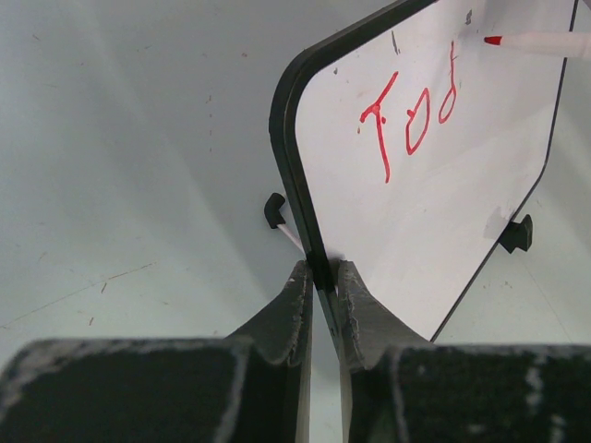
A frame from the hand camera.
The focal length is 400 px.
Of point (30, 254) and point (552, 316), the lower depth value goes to point (30, 254).
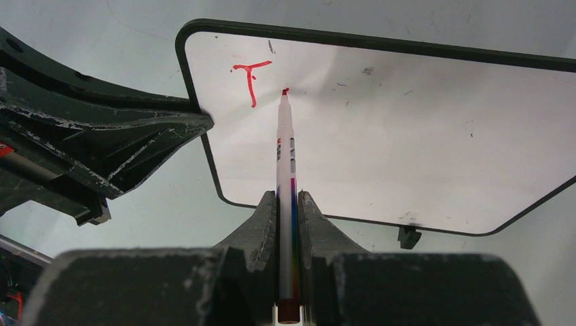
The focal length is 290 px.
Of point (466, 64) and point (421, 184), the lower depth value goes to point (466, 64).
